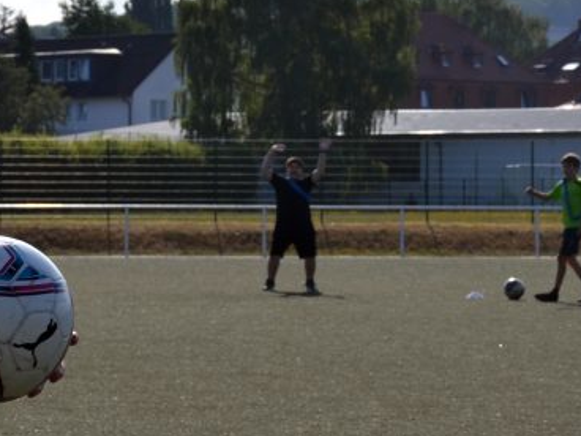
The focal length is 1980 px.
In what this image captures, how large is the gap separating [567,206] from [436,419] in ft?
40.6

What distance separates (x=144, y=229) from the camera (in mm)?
40712

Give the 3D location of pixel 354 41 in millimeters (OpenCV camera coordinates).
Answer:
(2151, -5914, 66294)

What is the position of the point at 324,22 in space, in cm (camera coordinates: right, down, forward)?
(115, -657, 6643)

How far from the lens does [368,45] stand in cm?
6631

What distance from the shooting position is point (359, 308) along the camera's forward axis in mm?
22737

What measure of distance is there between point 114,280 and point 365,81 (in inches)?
1497

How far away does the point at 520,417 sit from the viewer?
12520 millimetres

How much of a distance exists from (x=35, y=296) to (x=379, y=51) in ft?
206

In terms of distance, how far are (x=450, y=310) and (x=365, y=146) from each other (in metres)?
30.9

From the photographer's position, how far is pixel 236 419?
12.4m

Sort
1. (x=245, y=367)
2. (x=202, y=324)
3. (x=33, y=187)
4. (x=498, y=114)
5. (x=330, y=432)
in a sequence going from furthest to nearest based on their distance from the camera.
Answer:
(x=498, y=114) > (x=33, y=187) > (x=202, y=324) > (x=245, y=367) > (x=330, y=432)

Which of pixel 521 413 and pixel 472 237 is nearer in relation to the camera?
pixel 521 413

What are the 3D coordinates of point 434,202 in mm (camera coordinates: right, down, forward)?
(3866, -405, 53054)

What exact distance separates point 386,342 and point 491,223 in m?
25.4

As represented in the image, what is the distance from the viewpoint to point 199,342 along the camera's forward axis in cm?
1804

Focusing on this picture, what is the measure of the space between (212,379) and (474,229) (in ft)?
85.0

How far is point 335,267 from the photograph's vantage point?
110 ft

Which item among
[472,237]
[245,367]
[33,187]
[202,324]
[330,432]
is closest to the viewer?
[330,432]

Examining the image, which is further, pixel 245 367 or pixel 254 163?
pixel 254 163

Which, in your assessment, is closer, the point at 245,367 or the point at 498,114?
the point at 245,367

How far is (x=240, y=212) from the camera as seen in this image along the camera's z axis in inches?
1862

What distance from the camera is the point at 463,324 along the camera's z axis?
20.3 m
